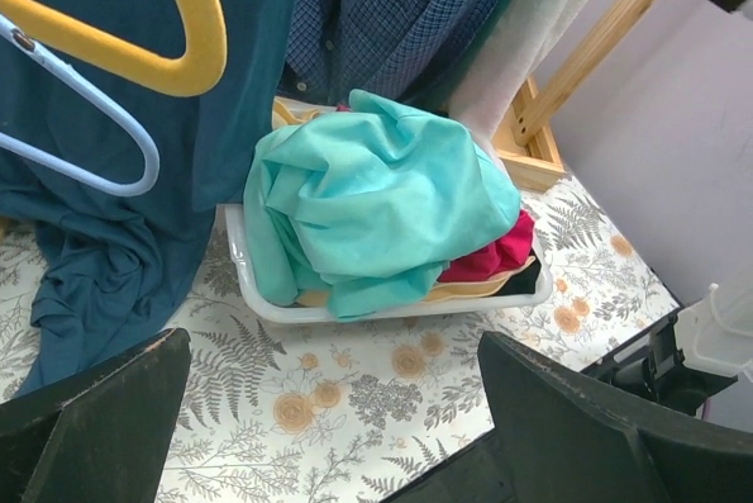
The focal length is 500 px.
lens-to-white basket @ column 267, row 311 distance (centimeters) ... 42
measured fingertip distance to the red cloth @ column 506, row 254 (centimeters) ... 41
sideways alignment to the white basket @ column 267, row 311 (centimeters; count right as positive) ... -6
